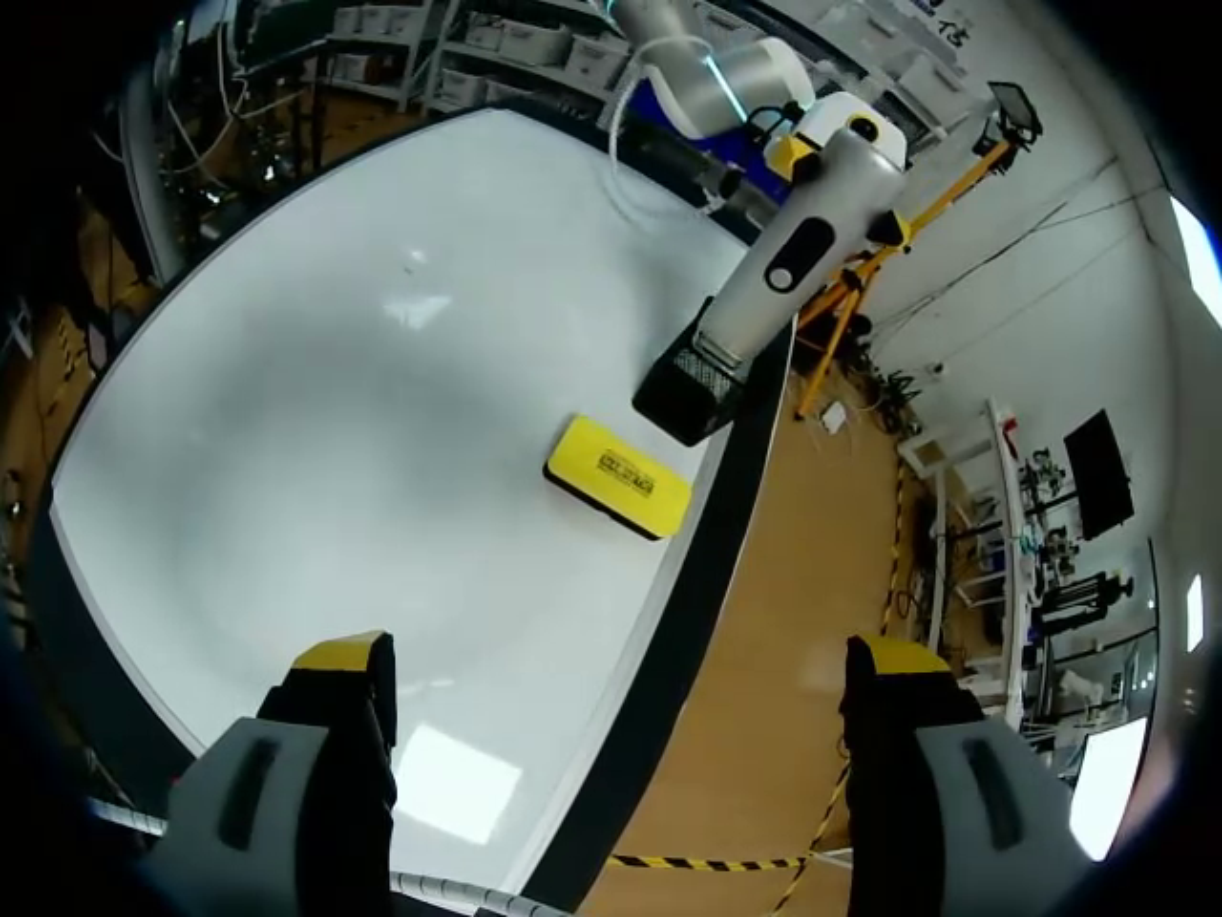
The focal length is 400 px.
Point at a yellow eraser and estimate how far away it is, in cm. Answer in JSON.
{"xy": [596, 467], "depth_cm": 29.2}
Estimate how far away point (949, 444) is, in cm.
238.6
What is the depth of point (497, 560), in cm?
26.3
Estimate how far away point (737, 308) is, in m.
0.244
